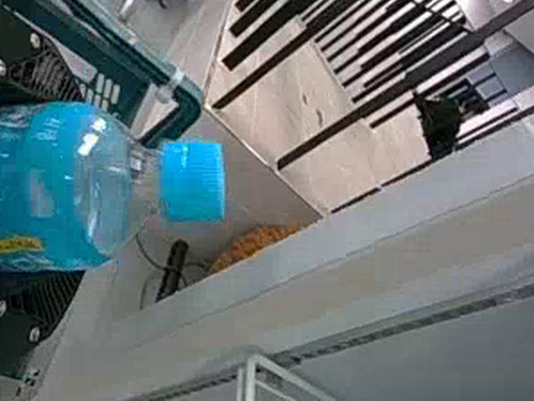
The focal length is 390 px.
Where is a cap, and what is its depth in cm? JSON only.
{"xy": [192, 172], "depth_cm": 16.2}
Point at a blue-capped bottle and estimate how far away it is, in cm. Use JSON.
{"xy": [47, 187], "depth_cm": 13.8}
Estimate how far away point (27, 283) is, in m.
0.140
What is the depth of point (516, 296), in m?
0.246
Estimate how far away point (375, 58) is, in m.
3.287
